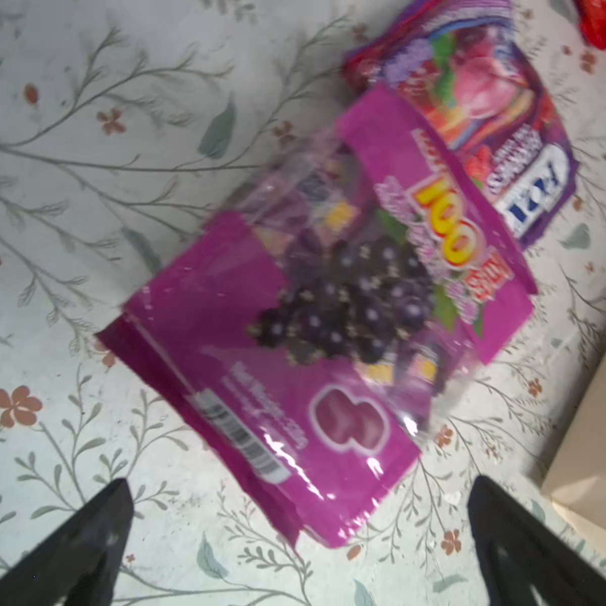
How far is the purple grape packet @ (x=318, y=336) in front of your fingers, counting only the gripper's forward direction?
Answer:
55 millimetres.
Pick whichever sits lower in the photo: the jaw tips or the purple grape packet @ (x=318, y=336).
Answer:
The jaw tips.
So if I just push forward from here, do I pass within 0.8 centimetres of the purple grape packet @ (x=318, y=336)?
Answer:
No
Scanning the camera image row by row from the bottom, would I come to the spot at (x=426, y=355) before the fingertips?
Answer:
No.
